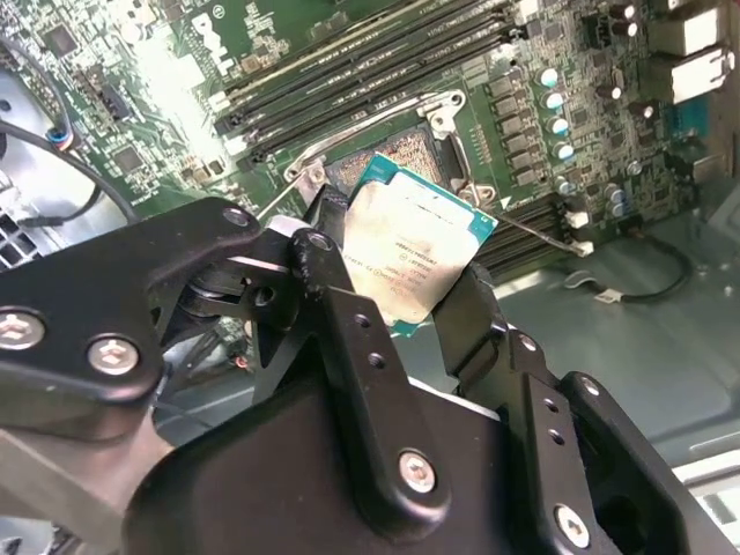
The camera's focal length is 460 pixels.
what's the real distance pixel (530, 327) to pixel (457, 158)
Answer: 10.4 centimeters
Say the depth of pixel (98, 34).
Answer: 21.2 centimeters
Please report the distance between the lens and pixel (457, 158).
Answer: 25.0 centimeters
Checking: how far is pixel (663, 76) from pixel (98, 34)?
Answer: 26.7 centimeters
